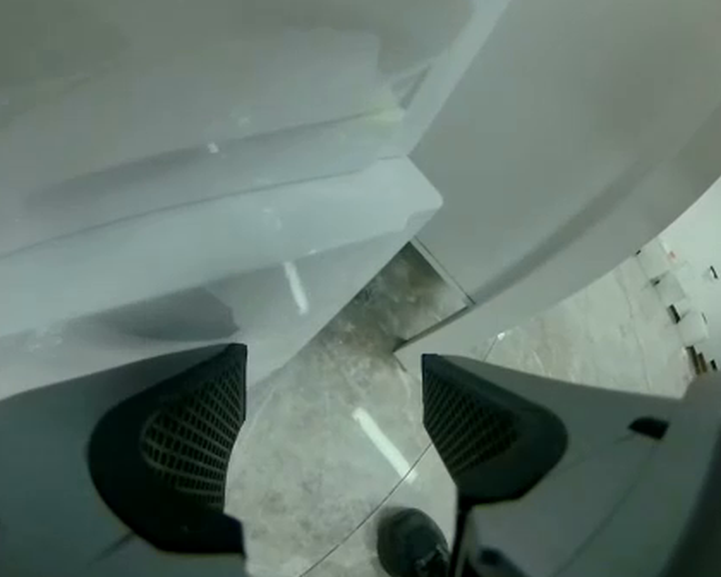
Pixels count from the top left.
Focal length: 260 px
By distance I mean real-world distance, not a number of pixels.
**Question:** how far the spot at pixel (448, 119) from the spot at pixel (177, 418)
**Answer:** 36.8 centimetres

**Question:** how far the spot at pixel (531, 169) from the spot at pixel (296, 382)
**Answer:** 45.3 centimetres

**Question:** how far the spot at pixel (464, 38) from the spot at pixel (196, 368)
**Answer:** 13.8 centimetres

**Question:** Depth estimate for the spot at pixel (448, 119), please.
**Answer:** 27.8 centimetres

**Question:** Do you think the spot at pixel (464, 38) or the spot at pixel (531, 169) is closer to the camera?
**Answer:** the spot at pixel (464, 38)

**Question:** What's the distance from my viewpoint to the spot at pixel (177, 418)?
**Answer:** 5.4 centimetres

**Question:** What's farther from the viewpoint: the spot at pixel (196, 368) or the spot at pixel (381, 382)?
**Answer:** the spot at pixel (381, 382)

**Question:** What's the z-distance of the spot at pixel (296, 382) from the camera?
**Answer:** 42.7 centimetres

